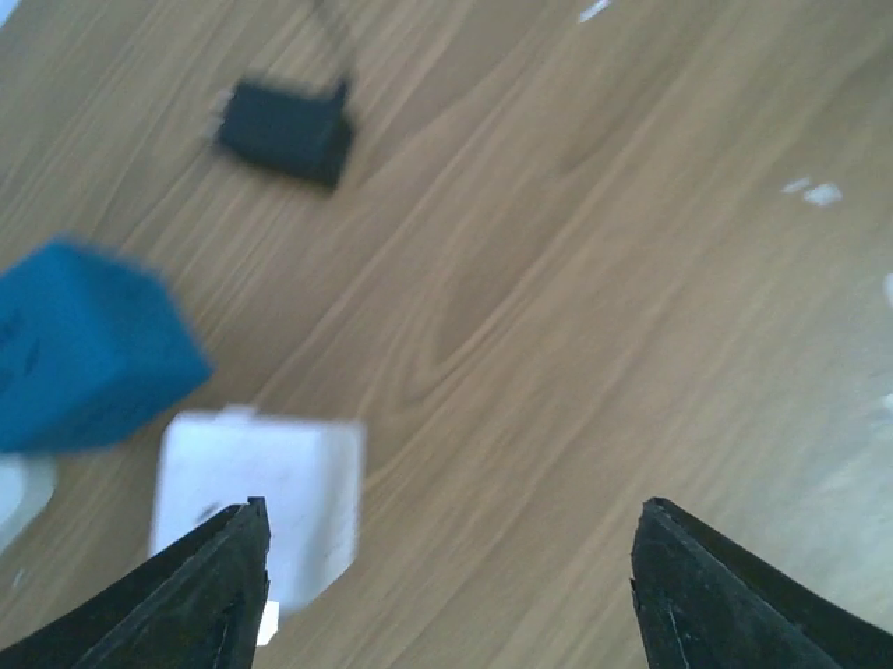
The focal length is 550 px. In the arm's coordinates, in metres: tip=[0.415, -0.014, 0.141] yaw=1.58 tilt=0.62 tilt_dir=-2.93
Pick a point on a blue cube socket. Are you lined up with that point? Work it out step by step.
Blue cube socket: at (101, 354)
Spot straight below the gripper: (494, 476)
Error right in the image ≈ -0.128 m
Error up in the image ≈ 0.045 m
Image right, in the arm's axes = (cos(yaw), sin(yaw)) = (cos(1.58), sin(1.58)) = (-0.009, 1.000)
Image up, in the arm's axes = (-sin(yaw), cos(yaw)) = (-1.000, -0.009)
Move = error right × image right + error up × image up = -0.128 × (-0.009, 1.000) + 0.045 × (-1.000, -0.009) = (-0.044, -0.128) m
Target = tip + move = (0.415, -0.014) + (-0.044, -0.128) = (0.371, -0.142) m
Distance to move = √((-0.044)² + (-0.128)²) = 0.135 m
Lined up (within 0.02 m)? 0.135 ≥ 0.02, so no
